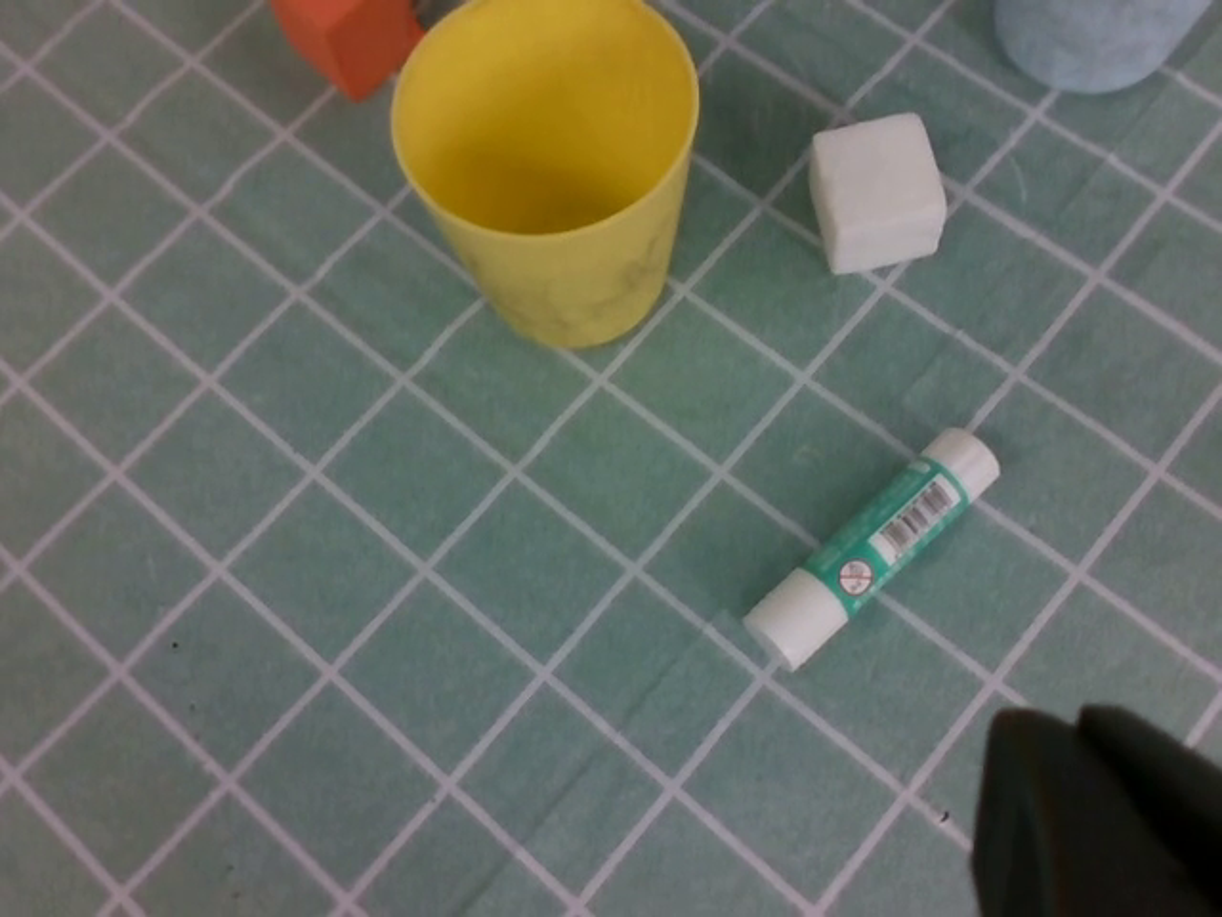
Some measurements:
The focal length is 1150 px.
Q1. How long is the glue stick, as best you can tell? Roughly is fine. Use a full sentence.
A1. The length of the glue stick is about 3 inches.

